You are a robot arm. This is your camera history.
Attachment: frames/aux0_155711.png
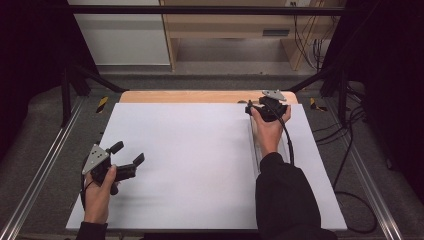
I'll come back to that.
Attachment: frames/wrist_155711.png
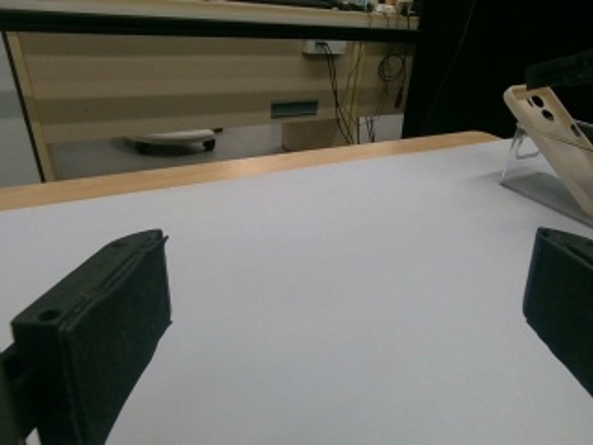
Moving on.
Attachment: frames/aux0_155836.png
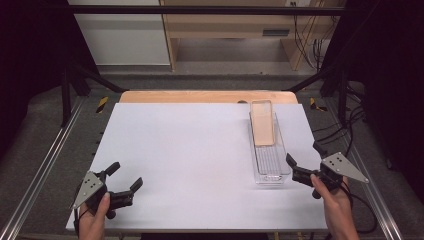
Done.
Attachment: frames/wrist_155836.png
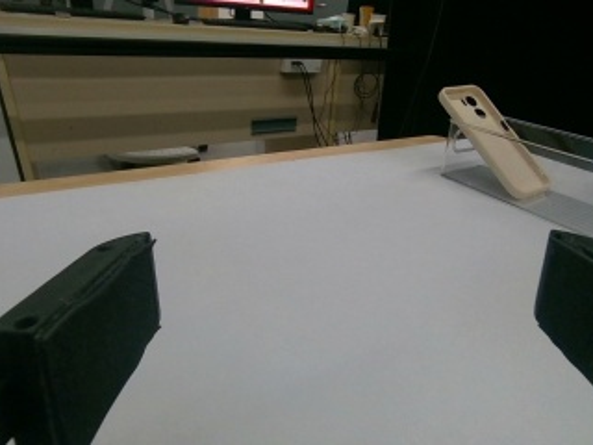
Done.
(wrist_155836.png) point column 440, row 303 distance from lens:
0.278 m
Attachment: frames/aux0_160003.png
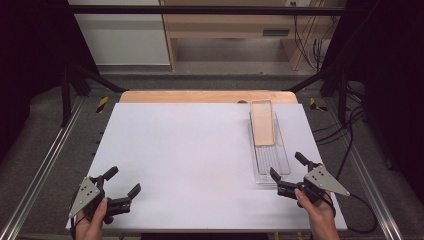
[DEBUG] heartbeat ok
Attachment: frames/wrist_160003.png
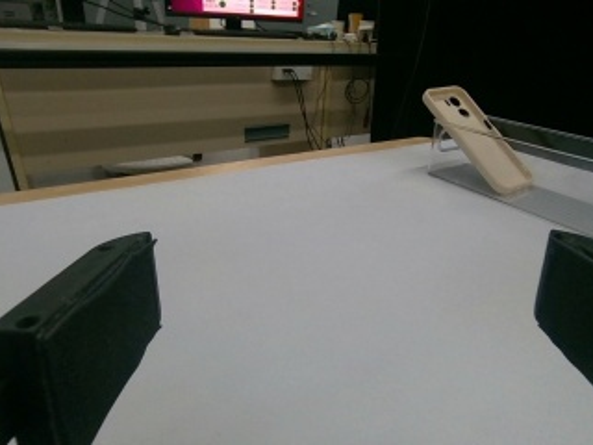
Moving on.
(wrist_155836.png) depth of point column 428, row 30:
1.419 m
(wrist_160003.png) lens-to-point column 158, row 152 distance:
1.510 m
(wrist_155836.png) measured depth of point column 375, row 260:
0.325 m
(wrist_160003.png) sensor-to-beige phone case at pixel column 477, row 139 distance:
0.487 m
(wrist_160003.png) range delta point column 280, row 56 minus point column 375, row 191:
0.779 m
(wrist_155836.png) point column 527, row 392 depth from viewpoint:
0.212 m
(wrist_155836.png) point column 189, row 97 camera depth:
1.459 m
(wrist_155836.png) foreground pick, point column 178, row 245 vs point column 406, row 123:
point column 178, row 245
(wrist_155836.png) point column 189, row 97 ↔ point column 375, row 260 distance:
1.312 m
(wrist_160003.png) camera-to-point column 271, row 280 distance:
0.298 m
